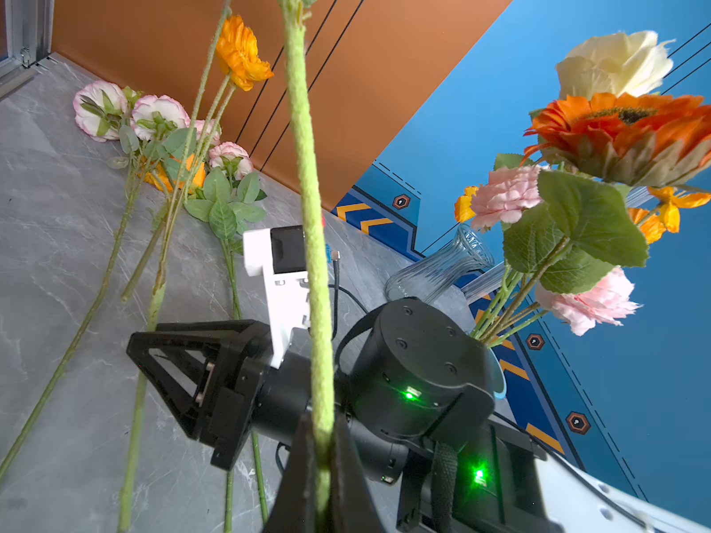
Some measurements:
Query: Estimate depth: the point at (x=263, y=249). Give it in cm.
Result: 19.7 cm
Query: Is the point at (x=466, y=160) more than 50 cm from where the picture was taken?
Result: Yes
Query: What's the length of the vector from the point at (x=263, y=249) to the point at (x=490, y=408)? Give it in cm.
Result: 15.6 cm
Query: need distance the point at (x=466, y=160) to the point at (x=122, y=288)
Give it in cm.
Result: 71.7 cm
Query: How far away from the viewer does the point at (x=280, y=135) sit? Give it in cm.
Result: 61.6 cm
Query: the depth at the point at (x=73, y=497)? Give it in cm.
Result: 22.2 cm
